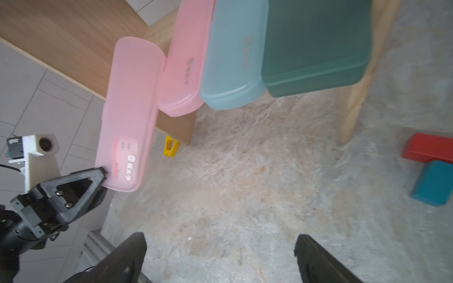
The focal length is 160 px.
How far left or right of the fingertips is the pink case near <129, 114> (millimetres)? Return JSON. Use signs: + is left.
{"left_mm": 137}
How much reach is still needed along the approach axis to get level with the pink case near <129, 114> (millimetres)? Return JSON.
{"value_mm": 169}
